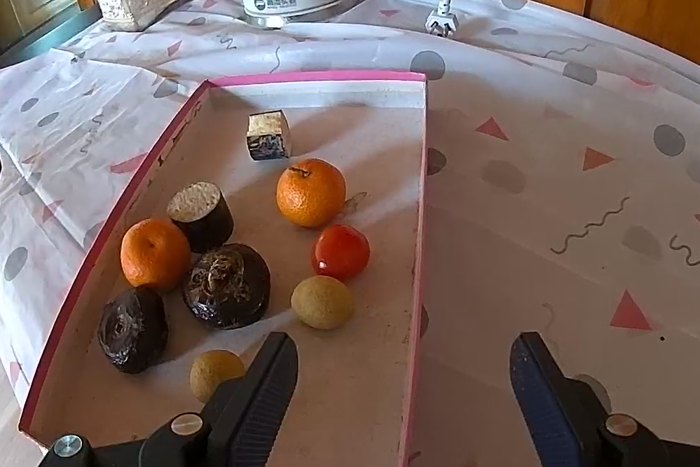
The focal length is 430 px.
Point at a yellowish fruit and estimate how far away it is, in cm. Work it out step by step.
Pixel: (320, 299)
Opposite edges: (301, 282), (343, 323)
Apparent size = sqrt((343 - 301)^2 + (323 - 282)^2) = 59 px
Real size: about 2.7 cm
Depth = focal length * real size / apparent size = 430 * 2.7 / 59 = 19.7 cm
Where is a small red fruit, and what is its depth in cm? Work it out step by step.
Pixel: (340, 254)
Opposite edges: (314, 244), (368, 259)
Apparent size = sqrt((368 - 314)^2 + (259 - 244)^2) = 56 px
Real size: about 2.8 cm
Depth = focal length * real size / apparent size = 430 * 2.8 / 56 = 21.5 cm
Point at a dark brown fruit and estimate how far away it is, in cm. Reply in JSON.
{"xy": [227, 289], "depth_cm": 19.0}
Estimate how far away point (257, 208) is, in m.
0.257
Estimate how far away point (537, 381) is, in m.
0.091
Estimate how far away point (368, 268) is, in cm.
22.7
